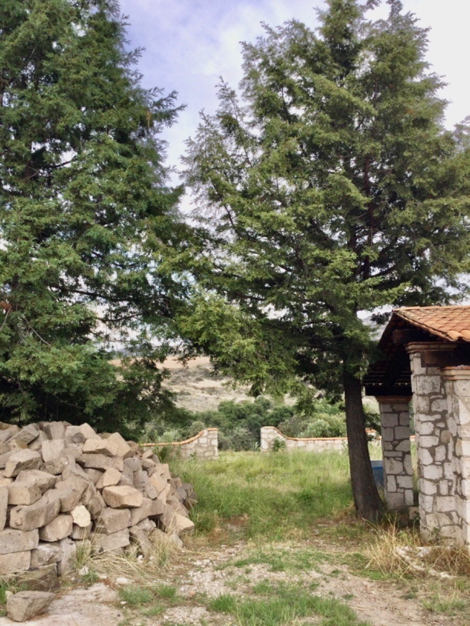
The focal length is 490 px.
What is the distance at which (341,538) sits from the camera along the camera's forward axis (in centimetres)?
843

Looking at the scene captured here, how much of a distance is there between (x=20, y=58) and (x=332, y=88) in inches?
227

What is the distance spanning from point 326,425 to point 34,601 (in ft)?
57.2

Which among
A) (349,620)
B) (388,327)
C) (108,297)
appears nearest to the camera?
(349,620)

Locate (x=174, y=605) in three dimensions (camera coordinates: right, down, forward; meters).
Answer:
(-0.64, 3.08, 5.15)

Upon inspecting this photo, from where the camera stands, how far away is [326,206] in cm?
891

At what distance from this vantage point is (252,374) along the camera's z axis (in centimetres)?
811

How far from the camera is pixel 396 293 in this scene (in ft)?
26.6

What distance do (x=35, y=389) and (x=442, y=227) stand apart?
26.0 feet

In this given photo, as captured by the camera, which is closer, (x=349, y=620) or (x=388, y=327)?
(x=349, y=620)

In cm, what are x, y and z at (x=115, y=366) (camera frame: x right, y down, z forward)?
(-223, 100, 917)

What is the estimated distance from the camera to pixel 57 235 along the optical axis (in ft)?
29.3

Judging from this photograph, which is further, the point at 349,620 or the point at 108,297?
the point at 108,297

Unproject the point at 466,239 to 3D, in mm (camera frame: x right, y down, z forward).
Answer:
(4055, -1285, 8594)

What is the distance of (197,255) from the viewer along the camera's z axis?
9.48 metres

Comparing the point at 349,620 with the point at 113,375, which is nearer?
the point at 349,620

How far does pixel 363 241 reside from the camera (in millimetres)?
9336

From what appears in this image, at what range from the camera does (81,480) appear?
6.38 metres

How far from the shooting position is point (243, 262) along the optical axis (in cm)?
874

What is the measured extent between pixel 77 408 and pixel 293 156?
21.0ft

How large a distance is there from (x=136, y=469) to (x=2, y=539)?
2.52 meters

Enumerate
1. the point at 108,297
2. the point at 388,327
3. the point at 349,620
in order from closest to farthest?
the point at 349,620 → the point at 388,327 → the point at 108,297

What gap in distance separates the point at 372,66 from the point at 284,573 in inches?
337
